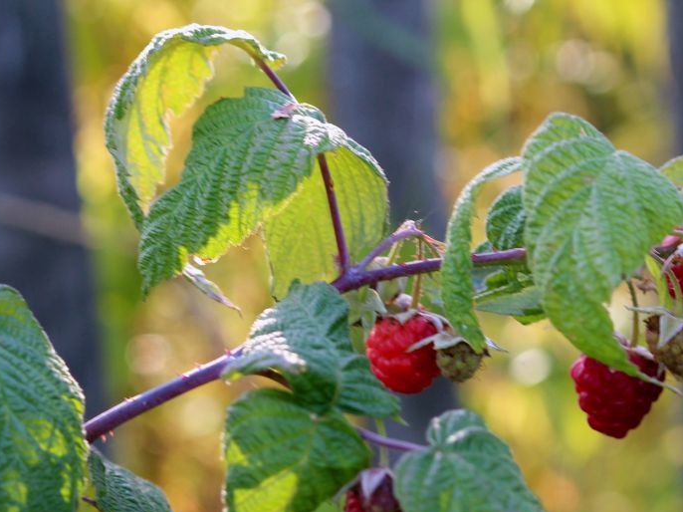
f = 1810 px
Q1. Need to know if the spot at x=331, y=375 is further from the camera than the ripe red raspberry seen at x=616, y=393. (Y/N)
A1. N.

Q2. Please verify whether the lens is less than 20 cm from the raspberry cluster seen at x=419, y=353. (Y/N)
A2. N.

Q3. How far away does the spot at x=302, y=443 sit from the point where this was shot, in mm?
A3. Approximately 326 mm.

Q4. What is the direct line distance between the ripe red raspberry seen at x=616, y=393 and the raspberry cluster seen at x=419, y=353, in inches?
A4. The distance is about 1.7 in.

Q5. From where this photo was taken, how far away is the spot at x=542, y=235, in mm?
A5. 329 mm.

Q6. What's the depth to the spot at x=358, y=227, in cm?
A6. Roughly 39.3 cm from the viewpoint.

